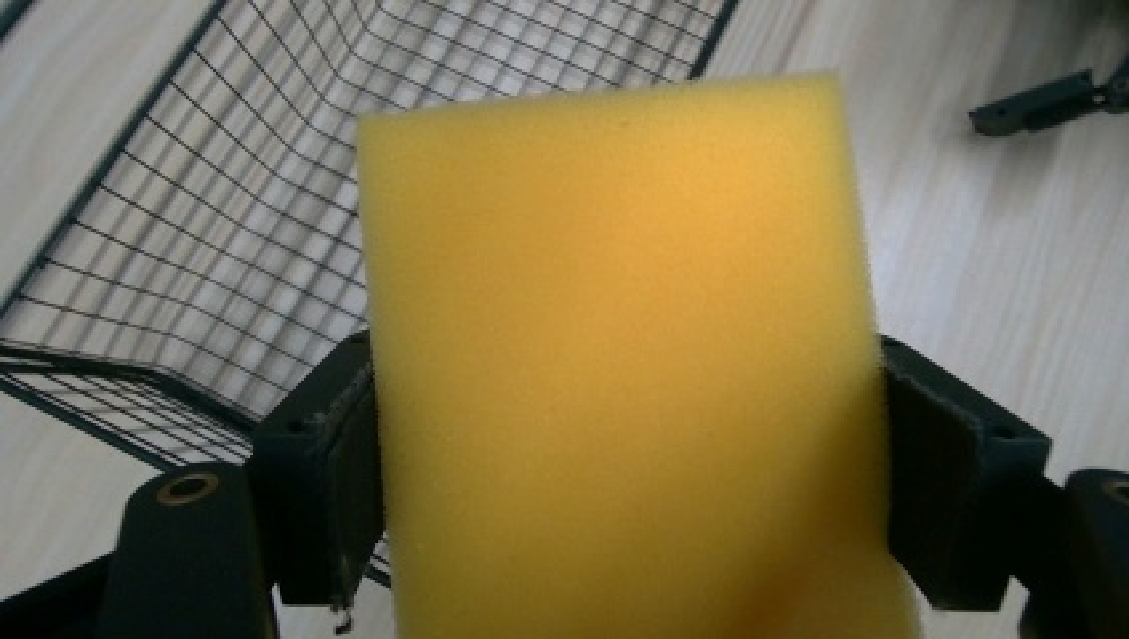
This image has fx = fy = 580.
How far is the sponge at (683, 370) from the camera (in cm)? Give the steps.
Physical size ≈ 6.8 cm
Endpoints: (378, 397), (877, 354)
Size in the image = sqrt((877 - 378)^2 + (397 - 354)^2) = 501 px
Distance = focal length * physical size / size in the image = 580 * 6.8 / 501 = 7.9 cm
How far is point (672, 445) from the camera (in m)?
0.076
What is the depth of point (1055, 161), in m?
0.262
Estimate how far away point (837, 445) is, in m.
0.078
